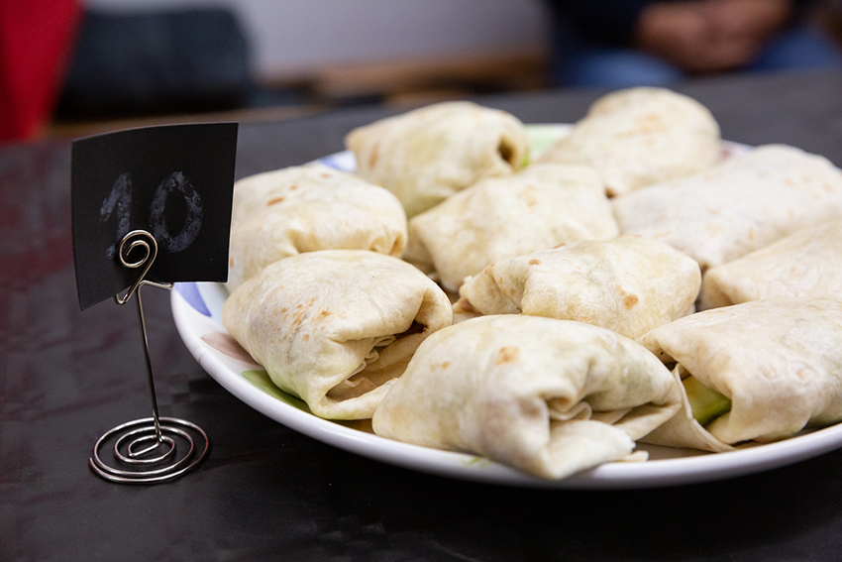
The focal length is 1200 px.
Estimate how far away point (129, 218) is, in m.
0.43
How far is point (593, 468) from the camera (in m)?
0.39
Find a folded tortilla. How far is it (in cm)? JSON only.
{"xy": [530, 393], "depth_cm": 39.2}
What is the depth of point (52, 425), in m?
0.49
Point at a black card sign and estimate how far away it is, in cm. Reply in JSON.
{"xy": [154, 204], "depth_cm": 43.5}
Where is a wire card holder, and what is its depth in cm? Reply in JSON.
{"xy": [154, 432], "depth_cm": 47.8}
